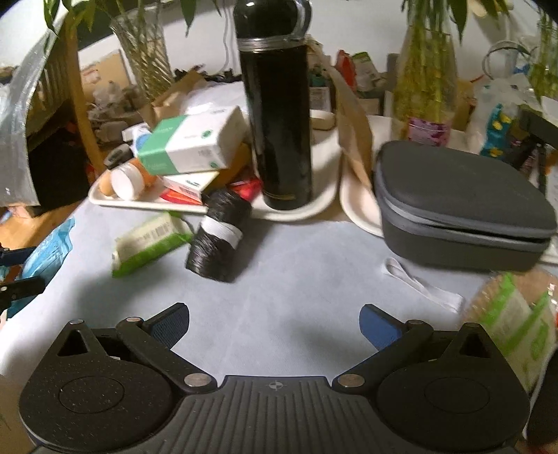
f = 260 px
How far is the woven basket at pixel column 488, row 297 from where the picture was taken? Use a full sentence.
The distance from the camera to the woven basket at pixel column 488, row 297 is 7.2 inches.
Looking at this photo, is the grey zip case at pixel column 460, row 206 or the black thermos at pixel column 279, row 104 farther from where the picture was taken? Use a full sentence.
Between the grey zip case at pixel column 460, row 206 and the black thermos at pixel column 279, row 104, the one lying at greater depth is the black thermos.
which is nearer, the green wipes pack at pixel column 150, row 244 or the white strap at pixel column 422, row 284
Use a full sentence.
Out of the green wipes pack at pixel column 150, row 244 and the white strap at pixel column 422, row 284, closest to the camera is the white strap.
